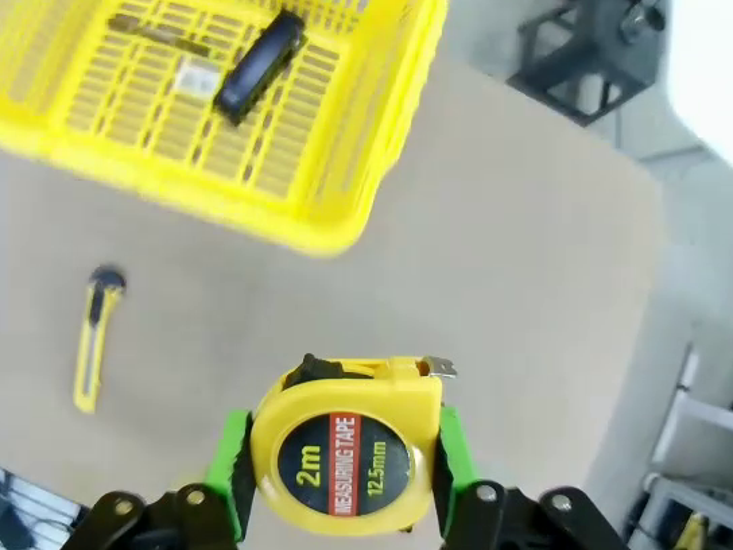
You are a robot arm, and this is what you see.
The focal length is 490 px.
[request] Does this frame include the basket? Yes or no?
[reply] Yes.
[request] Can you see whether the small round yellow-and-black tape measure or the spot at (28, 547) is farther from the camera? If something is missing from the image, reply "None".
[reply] spot at (28, 547)
